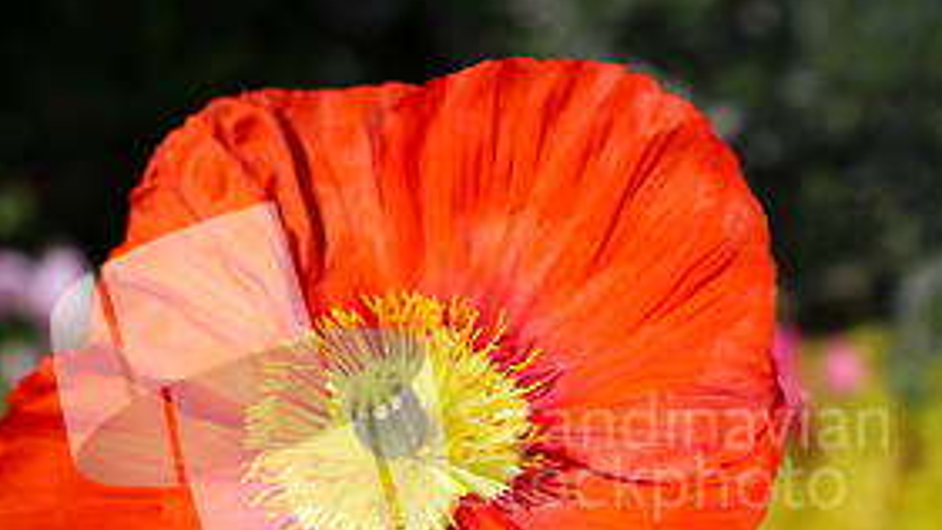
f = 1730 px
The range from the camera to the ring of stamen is 17.5 centimeters.
